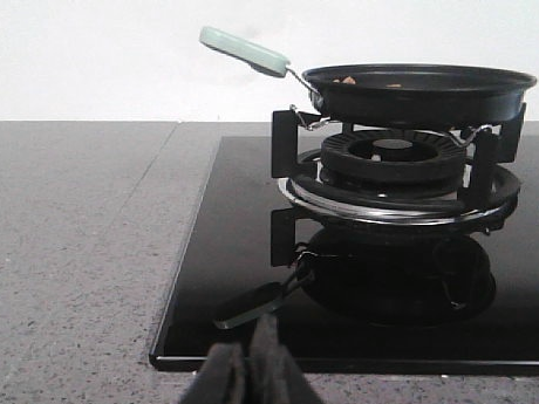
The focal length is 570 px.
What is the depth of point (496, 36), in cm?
67.3
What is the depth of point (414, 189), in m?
0.406
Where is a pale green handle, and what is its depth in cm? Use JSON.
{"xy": [266, 61], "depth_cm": 39.2}
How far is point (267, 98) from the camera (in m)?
0.708
